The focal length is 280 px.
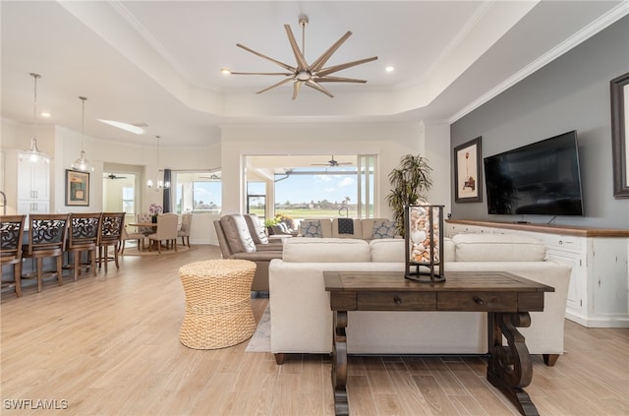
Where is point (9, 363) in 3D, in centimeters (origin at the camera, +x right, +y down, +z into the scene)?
(-214, 109, 197)

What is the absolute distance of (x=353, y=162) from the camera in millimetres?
10109

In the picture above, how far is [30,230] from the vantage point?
11.5 ft

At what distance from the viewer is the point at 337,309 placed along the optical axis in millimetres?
1535

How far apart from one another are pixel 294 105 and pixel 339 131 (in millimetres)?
1138

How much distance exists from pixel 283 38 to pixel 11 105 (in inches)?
206

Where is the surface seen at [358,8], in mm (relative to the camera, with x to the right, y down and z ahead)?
(490, -2234, 3146)

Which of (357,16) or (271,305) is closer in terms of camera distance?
(271,305)

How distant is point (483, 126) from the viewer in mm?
4680

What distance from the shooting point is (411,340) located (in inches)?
75.0

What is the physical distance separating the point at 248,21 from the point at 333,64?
5.07 ft

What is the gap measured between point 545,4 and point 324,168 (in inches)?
351

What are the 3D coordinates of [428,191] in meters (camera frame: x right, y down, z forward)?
(2.33, -0.34, 5.71)

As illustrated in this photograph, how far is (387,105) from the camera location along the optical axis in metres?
5.39

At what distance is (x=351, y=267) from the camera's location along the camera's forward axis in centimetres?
190

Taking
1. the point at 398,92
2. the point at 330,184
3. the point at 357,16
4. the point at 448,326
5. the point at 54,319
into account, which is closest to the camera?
the point at 448,326

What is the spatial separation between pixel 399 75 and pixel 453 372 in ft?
14.8

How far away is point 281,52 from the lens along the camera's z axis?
4.04 metres

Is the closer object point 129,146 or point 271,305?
point 271,305

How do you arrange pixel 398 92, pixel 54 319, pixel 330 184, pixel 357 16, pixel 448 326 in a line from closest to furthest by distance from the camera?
1. pixel 448 326
2. pixel 54 319
3. pixel 357 16
4. pixel 398 92
5. pixel 330 184

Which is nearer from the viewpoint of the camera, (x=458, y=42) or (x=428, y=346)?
(x=428, y=346)

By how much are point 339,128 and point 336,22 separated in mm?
2675

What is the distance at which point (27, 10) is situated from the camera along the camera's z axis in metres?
2.54
